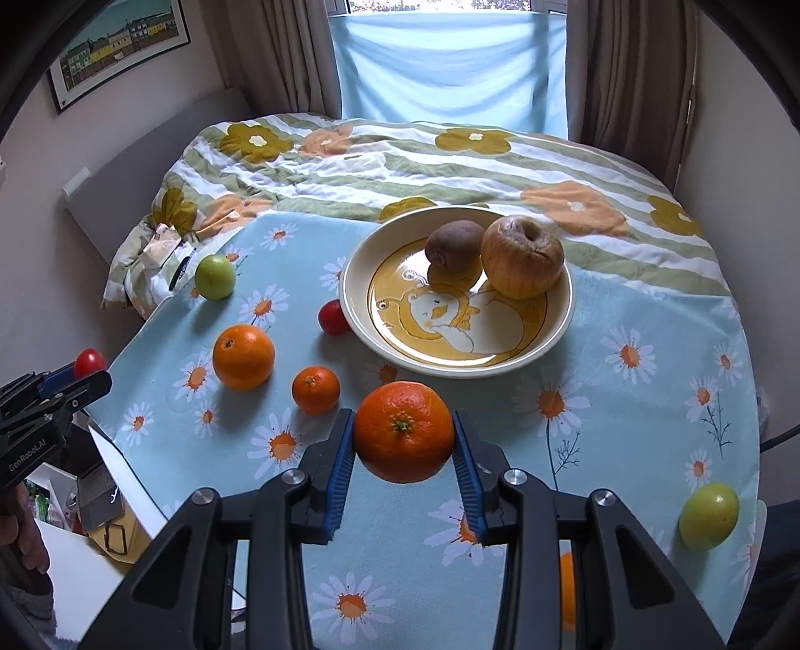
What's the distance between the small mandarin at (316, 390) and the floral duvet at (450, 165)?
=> 82.1 centimetres
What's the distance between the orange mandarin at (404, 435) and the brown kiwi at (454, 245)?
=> 20.2 centimetres
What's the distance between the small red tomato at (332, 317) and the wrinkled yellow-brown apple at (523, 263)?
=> 15.9 centimetres
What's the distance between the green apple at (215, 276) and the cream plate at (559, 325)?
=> 34.3 centimetres
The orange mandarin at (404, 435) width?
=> 3.6 centimetres
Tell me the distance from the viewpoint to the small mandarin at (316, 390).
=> 21.0 centimetres
